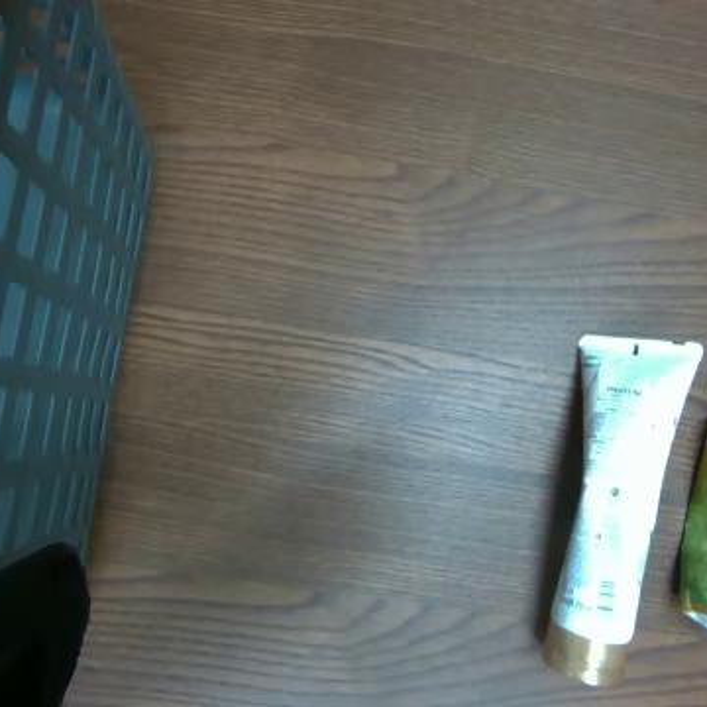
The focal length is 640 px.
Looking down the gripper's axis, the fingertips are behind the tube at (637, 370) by 282 mm.
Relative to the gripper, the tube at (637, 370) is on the right.
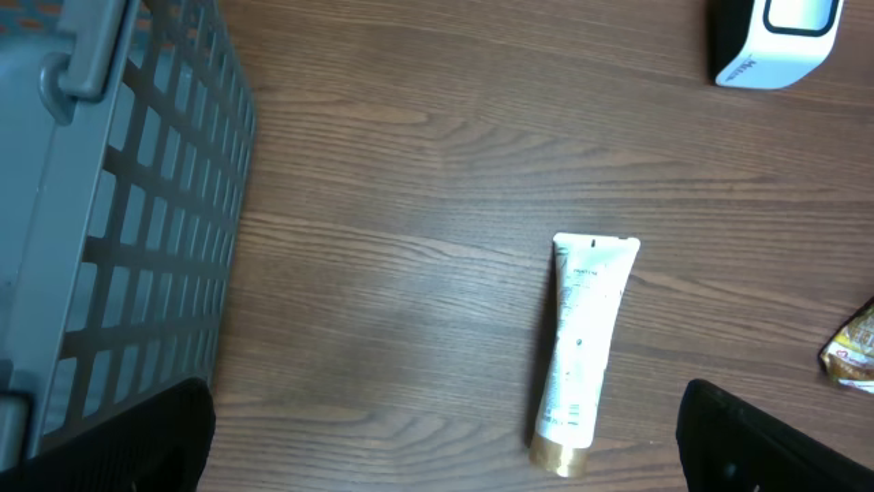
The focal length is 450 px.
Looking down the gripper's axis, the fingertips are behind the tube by 285 mm.
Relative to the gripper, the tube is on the right.
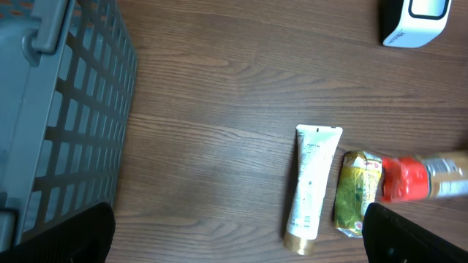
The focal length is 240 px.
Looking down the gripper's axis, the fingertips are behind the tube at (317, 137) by 282 mm.
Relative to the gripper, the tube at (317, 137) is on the right.
